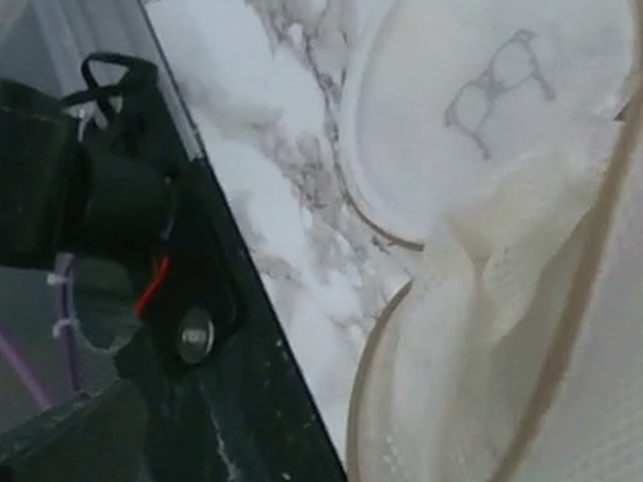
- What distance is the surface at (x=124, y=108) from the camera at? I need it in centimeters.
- Around 57.8cm
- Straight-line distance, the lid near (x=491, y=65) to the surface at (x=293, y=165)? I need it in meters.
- Around 0.127m
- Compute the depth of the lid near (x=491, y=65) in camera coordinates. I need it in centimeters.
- Around 39.2cm
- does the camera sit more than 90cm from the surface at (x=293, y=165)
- No
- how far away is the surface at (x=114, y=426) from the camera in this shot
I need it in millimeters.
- Around 139mm
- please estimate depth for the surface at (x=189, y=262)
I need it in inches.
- Around 20.2in
